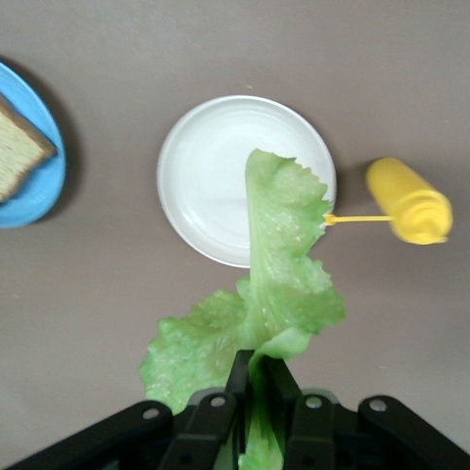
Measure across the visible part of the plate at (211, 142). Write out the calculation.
True span: about 19.6 cm
Edge pixels: (171, 224), (307, 122)
Span in pixels = sqrt((307 - 171)^2 + (224 - 122)^2) = 170 px
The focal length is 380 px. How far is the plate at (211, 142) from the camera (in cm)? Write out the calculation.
Distance = focal length * true span / span in pixels = 380 * 19.6 / 170 = 43.8 cm
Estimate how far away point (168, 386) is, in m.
0.175
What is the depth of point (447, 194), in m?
0.442
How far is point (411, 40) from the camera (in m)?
0.384
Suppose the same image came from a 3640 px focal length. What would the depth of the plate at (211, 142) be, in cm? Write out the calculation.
Distance = focal length * true span / span in pixels = 3640 * 19.6 / 170 = 419.7 cm
